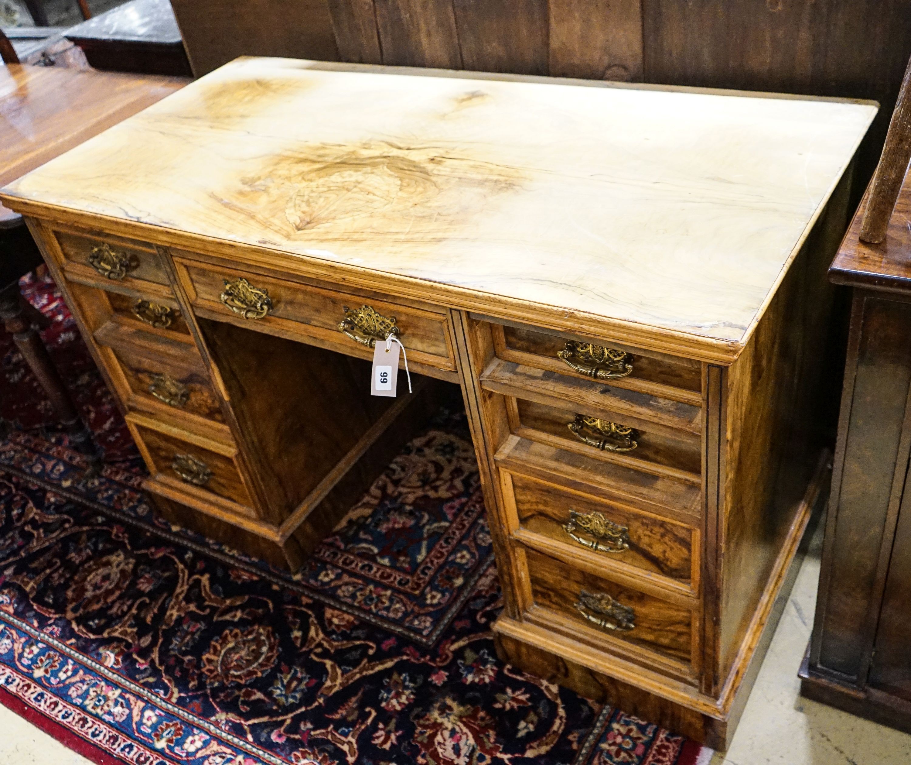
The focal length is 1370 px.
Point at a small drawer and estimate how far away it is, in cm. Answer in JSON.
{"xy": [318, 313], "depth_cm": 195.8}
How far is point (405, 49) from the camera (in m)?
2.363
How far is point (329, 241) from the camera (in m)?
1.872
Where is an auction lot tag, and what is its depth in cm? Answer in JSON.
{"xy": [384, 369], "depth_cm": 189.3}
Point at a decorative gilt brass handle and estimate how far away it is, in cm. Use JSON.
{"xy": [596, 360], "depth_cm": 176.0}
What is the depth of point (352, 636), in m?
2.391
